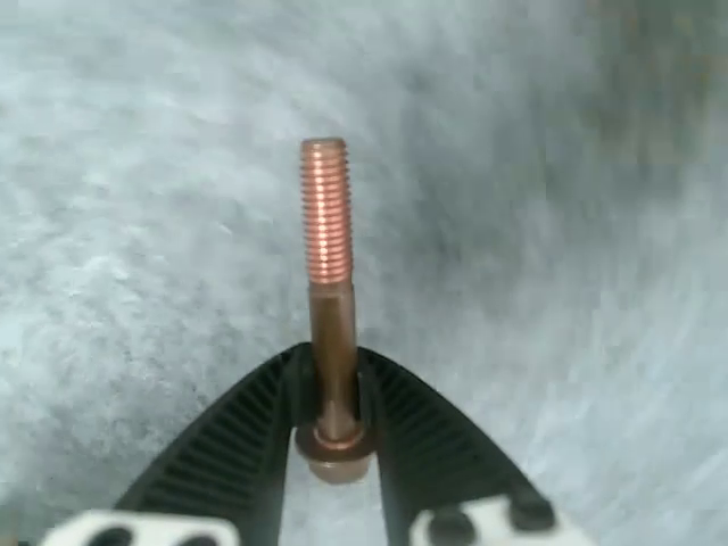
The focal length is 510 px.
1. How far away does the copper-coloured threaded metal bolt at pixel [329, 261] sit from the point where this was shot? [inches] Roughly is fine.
4 inches.
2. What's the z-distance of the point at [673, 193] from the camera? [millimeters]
156 millimeters.
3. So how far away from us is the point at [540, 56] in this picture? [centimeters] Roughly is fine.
14 centimeters.
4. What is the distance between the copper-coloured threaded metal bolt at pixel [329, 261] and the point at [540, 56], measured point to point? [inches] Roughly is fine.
3 inches.
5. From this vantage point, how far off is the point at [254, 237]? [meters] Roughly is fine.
0.16 meters.
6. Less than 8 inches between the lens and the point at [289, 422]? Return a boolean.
True
